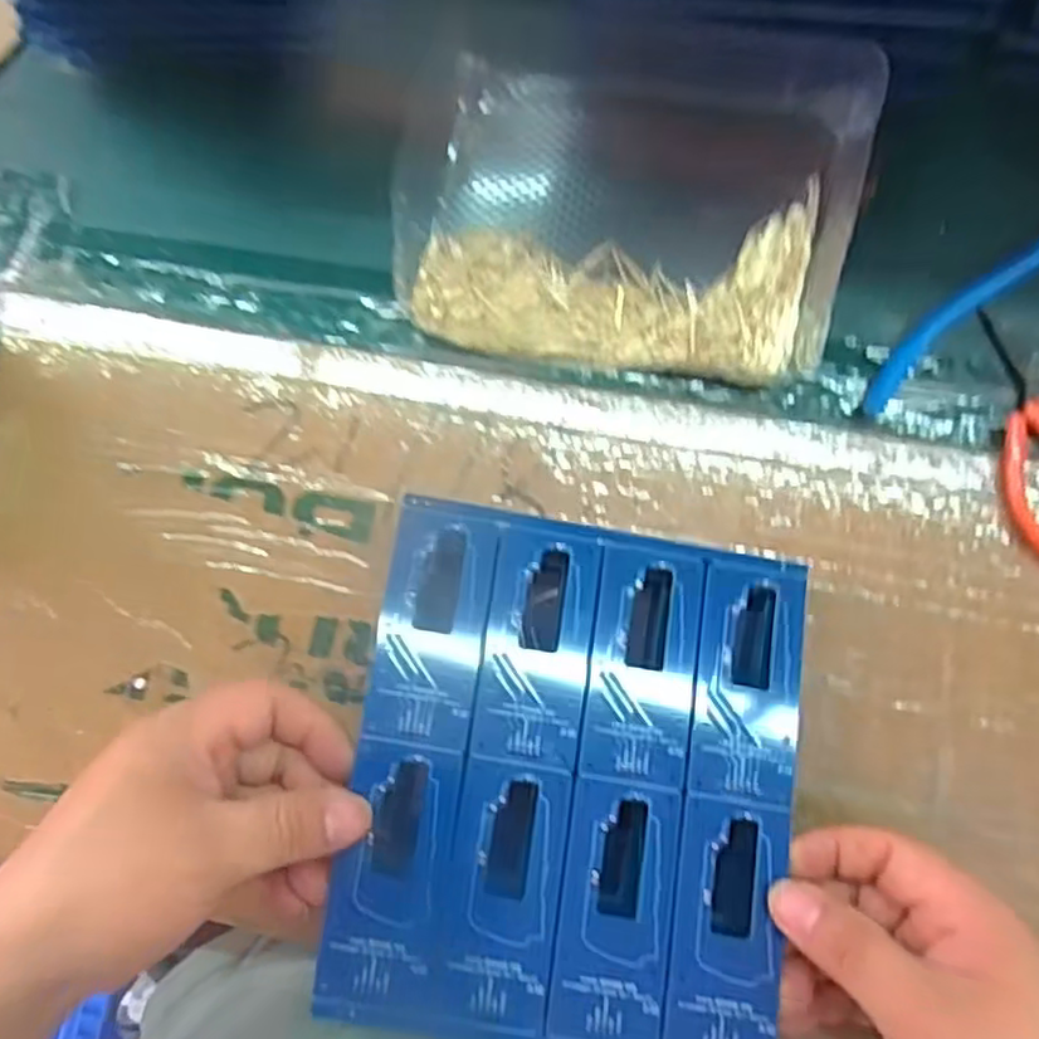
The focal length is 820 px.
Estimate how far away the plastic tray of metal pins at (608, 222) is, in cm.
34.7
